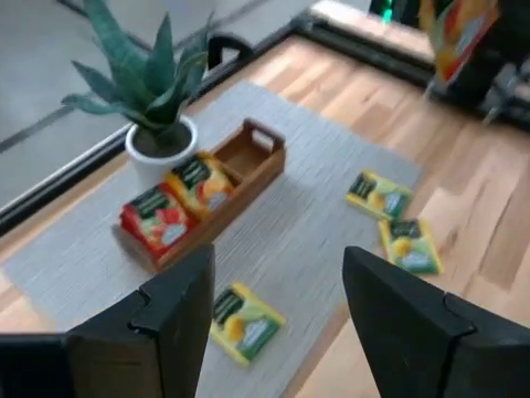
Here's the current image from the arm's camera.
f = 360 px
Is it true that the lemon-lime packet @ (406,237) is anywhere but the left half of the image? yes
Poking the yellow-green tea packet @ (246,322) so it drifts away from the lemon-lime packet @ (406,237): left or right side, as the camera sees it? right
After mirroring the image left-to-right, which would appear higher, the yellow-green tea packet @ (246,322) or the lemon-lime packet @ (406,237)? the lemon-lime packet
